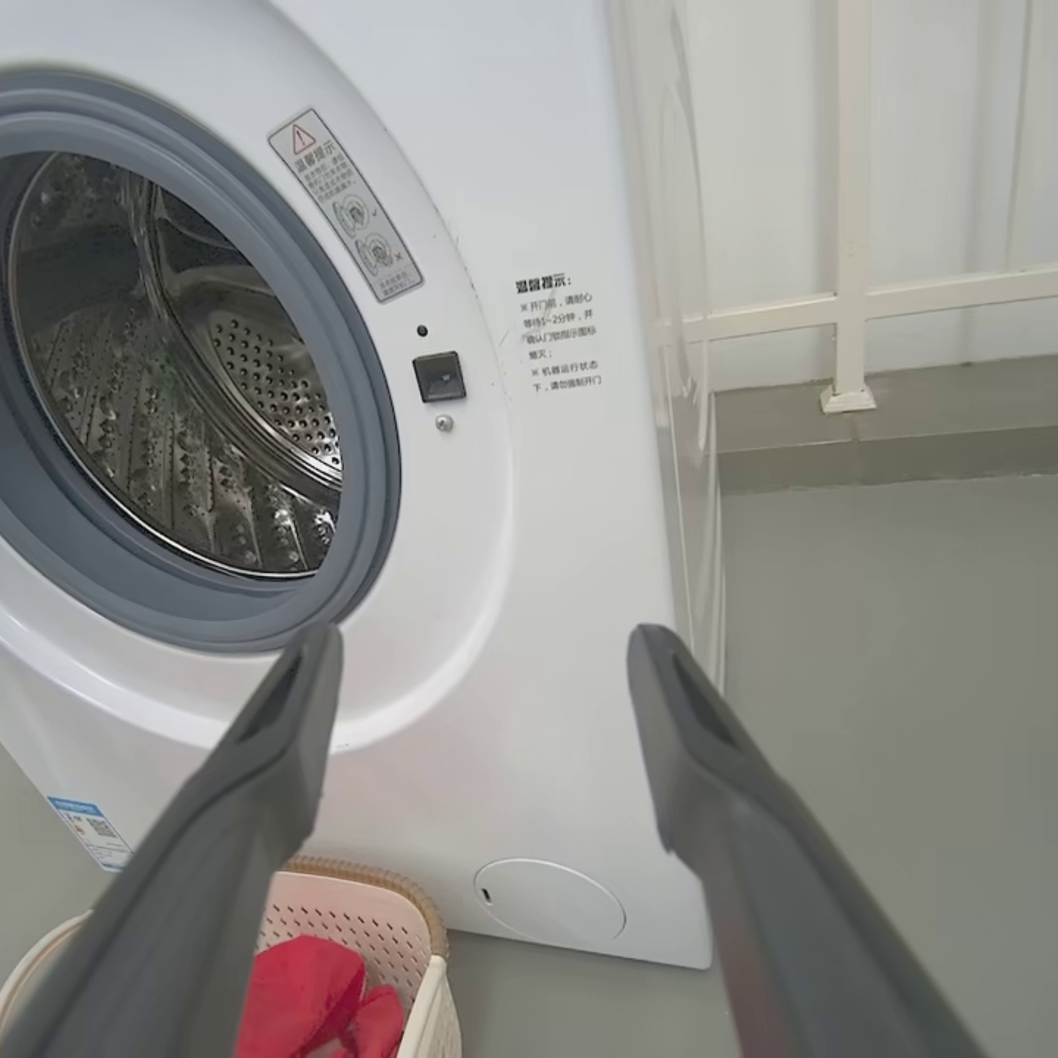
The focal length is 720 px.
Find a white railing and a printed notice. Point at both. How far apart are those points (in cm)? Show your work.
White railing: pixel (864, 303), depth ≈ 93.1 cm
Printed notice: pixel (322, 166), depth ≈ 28.7 cm
Difference in the image plane ≈ 59.7 cm
Depth difference = 93.1 - 28.7 = 64.4 cm
Total distance = sqrt(difference in the image plane^2 + depth difference^2) = sqrt(59.7^2 + 64.4^2) = 87.8 cm
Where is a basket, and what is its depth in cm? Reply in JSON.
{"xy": [354, 905], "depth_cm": 47.4}
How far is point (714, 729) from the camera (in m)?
0.08
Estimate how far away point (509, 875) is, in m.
0.46
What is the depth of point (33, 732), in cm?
56.4
